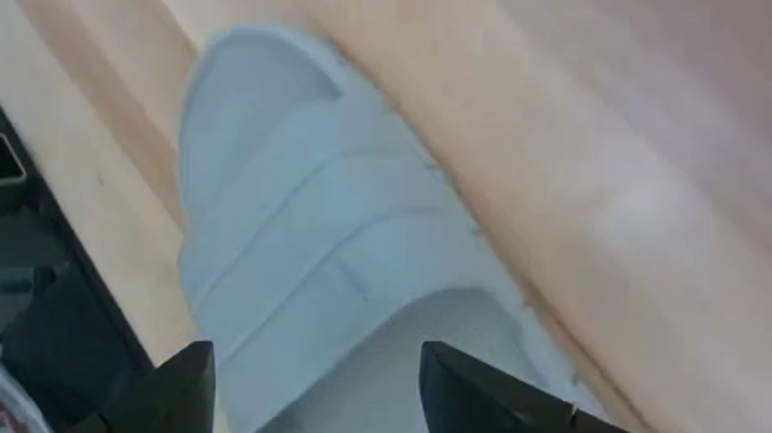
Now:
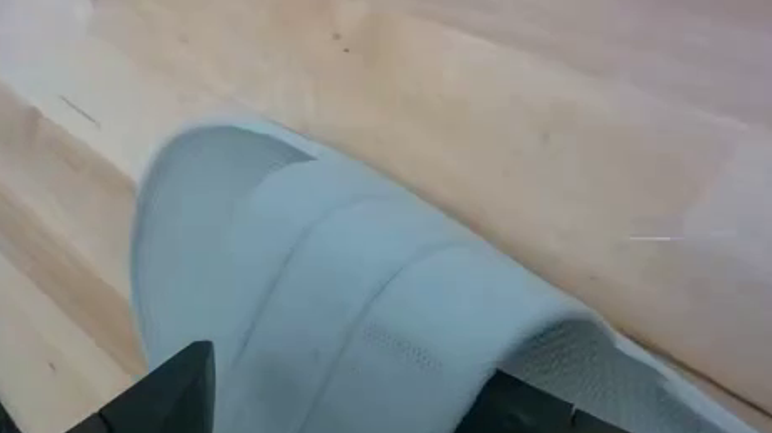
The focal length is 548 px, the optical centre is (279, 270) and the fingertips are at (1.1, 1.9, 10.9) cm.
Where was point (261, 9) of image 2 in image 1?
out of view
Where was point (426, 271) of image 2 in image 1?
[391, 228]
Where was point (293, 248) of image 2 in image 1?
[303, 180]
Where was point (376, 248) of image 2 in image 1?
[359, 194]
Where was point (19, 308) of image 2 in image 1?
[74, 120]
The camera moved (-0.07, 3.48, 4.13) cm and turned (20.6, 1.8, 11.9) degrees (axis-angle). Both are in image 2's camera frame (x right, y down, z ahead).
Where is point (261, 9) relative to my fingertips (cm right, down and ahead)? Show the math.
In image 1: out of view, so can't triangulate
Depth by eye ≈ 18.7 cm
Right of the camera = (x - centre x) × depth / focal length = (261 - 279) × 18.7 / 548 = -0.6 cm
Down from the camera = (y - centre y) × depth / focal length = (9 - 270) × 18.7 / 548 = -8.9 cm
Offset = (right, down, depth) - fingertips = (-0.6, -8.9, 18.7) - (1.1, 1.9, 10.9) = (-1.7, -10.8, 7.8) cm
Would the fingertips close on that exact spot? no
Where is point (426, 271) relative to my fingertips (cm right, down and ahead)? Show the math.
In image 1: (391, 228)
Lens distortion: small
Corrected for the turn = (391, 228) rotated by (-20.6, -1.8, -11.9) degrees = (386, 406)
Disparity in y = 406 - 271 = 135 px
Pixels from centre = 406 - 270 = 136 px
Depth = (focal length × move down - pixels from centre × move ahead) / disparity = (548 × 3.48 - 136 × 4.13) / 135 = (1907.04 - 561.68) / 135 = 1345.36 / 135 = 10.0 cm
Right of the camera = (x - centre x) × depth / focal length = (426 - 279) × 10.0 / 548 = 2.7 cm
Down from the camera = (y - centre y) × depth / focal length = (271 - 270) × 10.0 / 548 = 0.0 cm
Offset = (right, down, depth) - fingertips = (2.7, 0.0, 10.0) - (1.1, 1.9, 10.9) = (1.6, -1.9, -0.9) cm
Would the fingertips close on that exact spot? no
